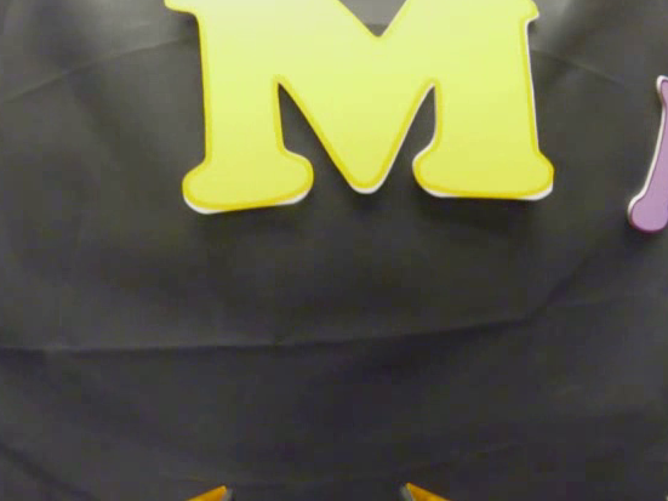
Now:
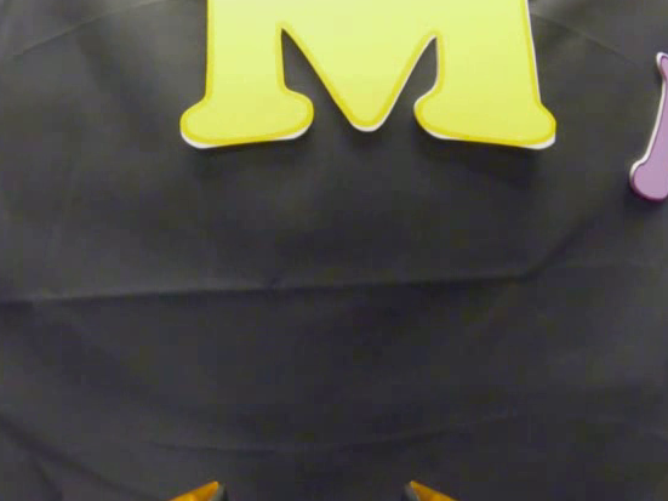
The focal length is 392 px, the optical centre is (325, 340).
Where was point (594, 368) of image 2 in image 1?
[592, 398]
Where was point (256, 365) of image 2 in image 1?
[265, 411]
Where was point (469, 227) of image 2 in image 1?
[468, 279]
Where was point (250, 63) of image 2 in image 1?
[248, 123]
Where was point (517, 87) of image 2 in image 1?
[515, 137]
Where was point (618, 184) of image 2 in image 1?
[616, 221]
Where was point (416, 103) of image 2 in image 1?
[414, 160]
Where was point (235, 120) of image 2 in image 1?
[237, 185]
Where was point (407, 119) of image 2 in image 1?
[406, 177]
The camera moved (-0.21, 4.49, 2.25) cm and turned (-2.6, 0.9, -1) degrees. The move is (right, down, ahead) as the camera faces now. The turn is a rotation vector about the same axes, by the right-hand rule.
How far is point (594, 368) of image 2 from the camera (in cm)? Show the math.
Same point in image 1: (592, 398)
Lens distortion: too large to triangulate
Estimated depth ≈ 54.1 cm
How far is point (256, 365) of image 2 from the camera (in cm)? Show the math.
Same point in image 1: (265, 411)
Lens distortion: too large to triangulate
Estimated depth ≈ 46.7 cm
